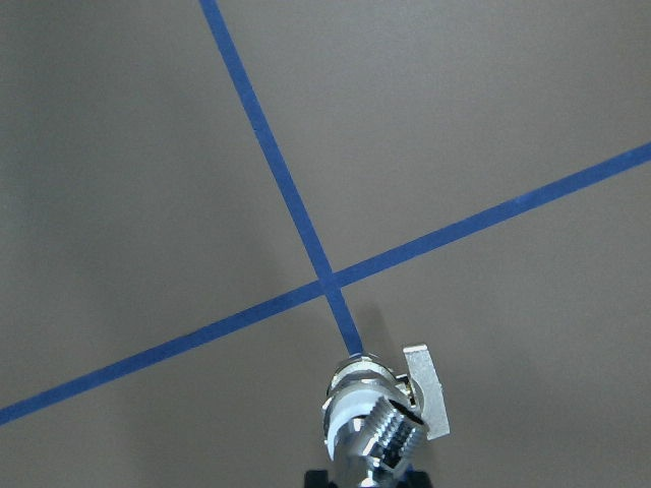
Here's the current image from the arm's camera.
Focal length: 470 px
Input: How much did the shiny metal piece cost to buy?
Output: I can't tell its price from a photo.
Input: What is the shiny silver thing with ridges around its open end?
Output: A threaded metal fitting
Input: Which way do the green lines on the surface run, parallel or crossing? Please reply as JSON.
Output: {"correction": "the lines are blue, not green", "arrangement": "crossing"}
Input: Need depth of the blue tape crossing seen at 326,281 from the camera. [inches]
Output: Its depth is about 11.5 inches.
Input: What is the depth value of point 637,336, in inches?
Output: 10.8 inches from the camera.
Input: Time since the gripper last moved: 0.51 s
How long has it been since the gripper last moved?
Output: It has been 0.51 s since the gripper last moved.
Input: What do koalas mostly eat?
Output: Koalas mostly eat eucalyptus leaves.
